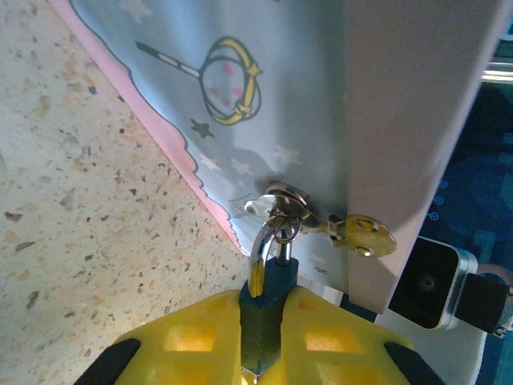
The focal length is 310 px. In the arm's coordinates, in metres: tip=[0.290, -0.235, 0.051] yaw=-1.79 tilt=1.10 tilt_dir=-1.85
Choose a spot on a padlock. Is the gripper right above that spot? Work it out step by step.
Padlock: pixel (261, 326)
Going straight down, the gripper lands at: (158, 262)
Offset right in the image ≈ -0.010 m (measured in the arm's xy plane; from this camera angle, the point appears right of the landing spot)
Offset up in the image ≈ 0.006 m (measured in the arm's xy plane; from this camera angle, the point appears below the landing spot)
Image right, in the arm's axes = (cos(yaw), sin(yaw)) = (cos(-1.79), sin(-1.79)) = (-0.217, -0.976)
Image up, in the arm's axes = (-sin(yaw), cos(yaw)) = (0.976, -0.217)
Move = offset right · image right + offset up · image up = -0.010 · (-0.217, -0.976) + 0.006 · (0.976, -0.217) = (0.008, 0.008) m
New position = tip + move = (0.290, -0.235) + (0.008, 0.008) = (0.298, -0.227) m
Distance to move = √(0.008² + 0.008²) = 0.011 m
Lined up (within 0.02 m)? 0.011 < 0.02, so yes
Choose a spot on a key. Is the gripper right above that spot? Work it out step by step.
Key: pixel (365, 237)
Going straight down, the gripper lands at: (158, 262)
Offset right in the image ≈ 0.014 m
Offset up in the image ≈ 0.025 m
Image right, in the arm's axes = (cos(yaw), sin(yaw)) = (cos(-1.79), sin(-1.79)) = (-0.217, -0.976)
Image up, in the arm's axes = (-sin(yaw), cos(yaw)) = (0.976, -0.217)
Move = offset right · image right + offset up · image up = 0.014 · (-0.217, -0.976) + 0.025 · (0.976, -0.217) = (0.021, -0.019) m
New position = tip + move = (0.290, -0.235) + (0.021, -0.019) = (0.311, -0.254) m
Distance to move = √(0.021² + (-0.019)²) = 0.028 m
Lined up (within 0.02 m)? 0.028 ≥ 0.02, so no
